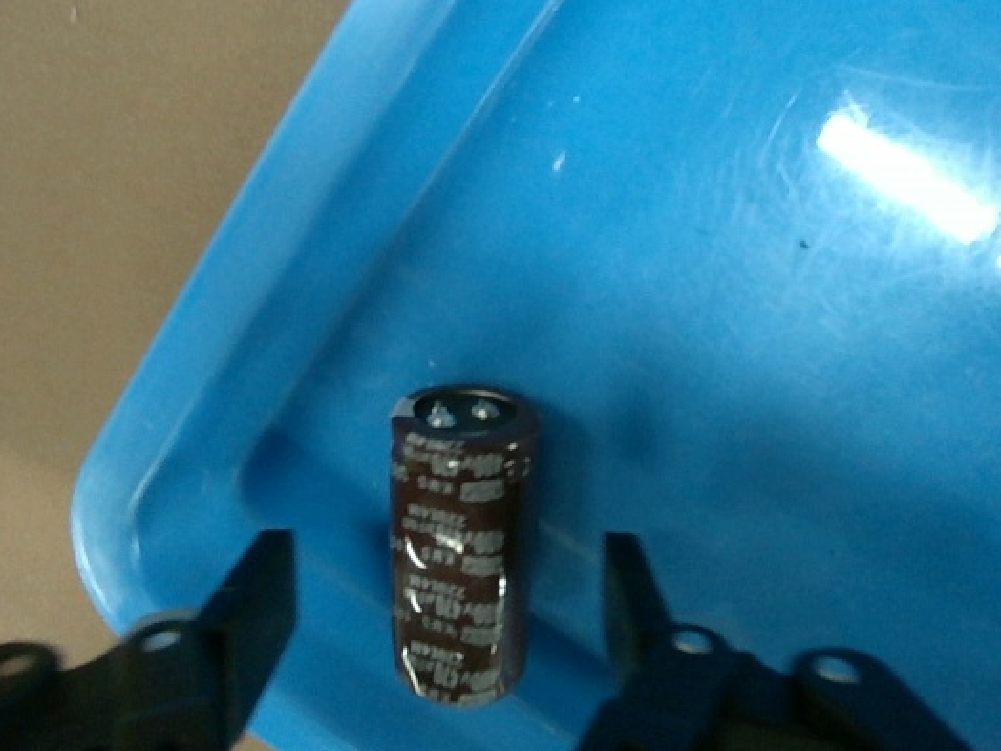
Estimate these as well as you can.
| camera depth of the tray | 15 centimetres |
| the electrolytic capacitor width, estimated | 3 centimetres |
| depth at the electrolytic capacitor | 14 centimetres |
